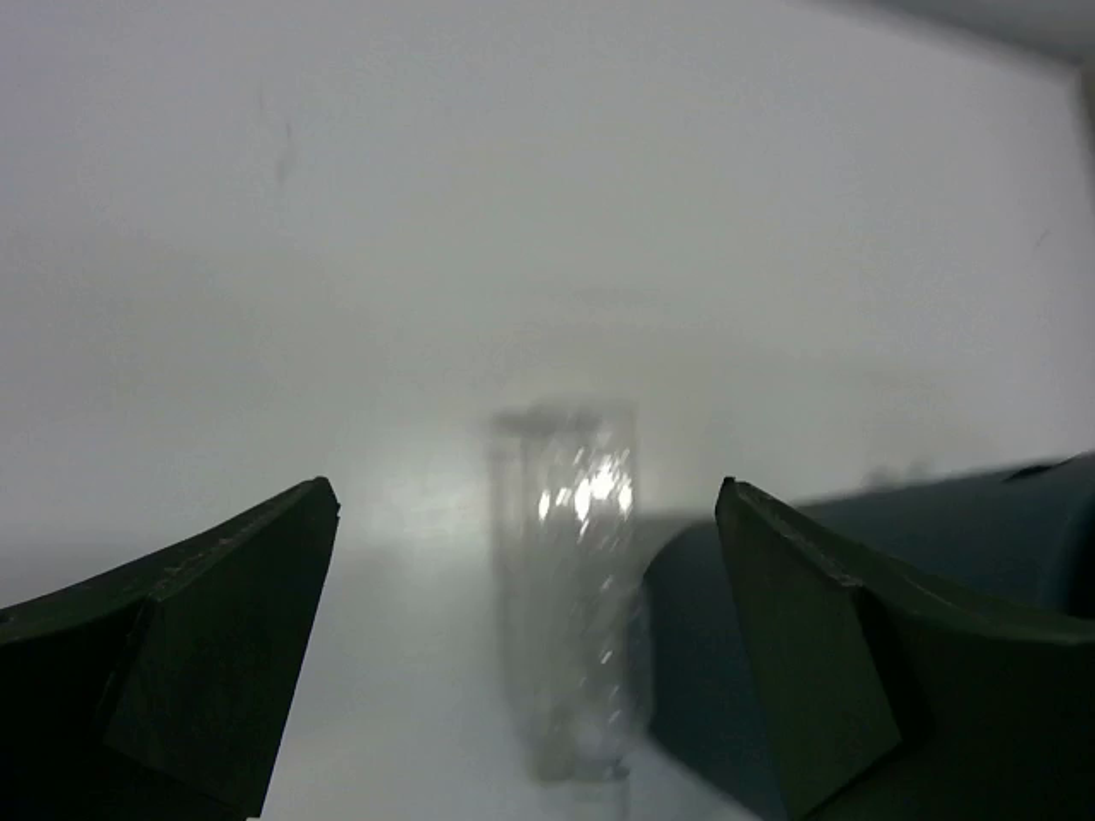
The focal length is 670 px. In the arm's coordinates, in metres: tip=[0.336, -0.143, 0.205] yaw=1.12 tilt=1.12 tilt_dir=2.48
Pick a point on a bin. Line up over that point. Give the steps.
Bin: pixel (693, 659)
Where the gripper would land: (383, 526)
Offset right in the picture: about 0.140 m
Offset up in the picture: about -0.064 m
Picture right, in the arm's axes = (cos(yaw), sin(yaw)) = (cos(1.12), sin(1.12)) = (0.436, 0.900)
Picture up, in the arm's axes = (-sin(yaw), cos(yaw)) = (-0.900, 0.436)
Move = offset right * picture right + offset up * picture up = 0.140 * (0.436, 0.900) + (-0.064) * (-0.900, 0.436) = (0.119, 0.098) m
Goal = tip + move = (0.336, -0.143) + (0.119, 0.098) = (0.455, -0.045) m
Length of the move = sqrt(0.119^2 + 0.098^2) = 0.154 m
Lined up to begin with (within 0.02 m)? 0.154 >= 0.02, so no
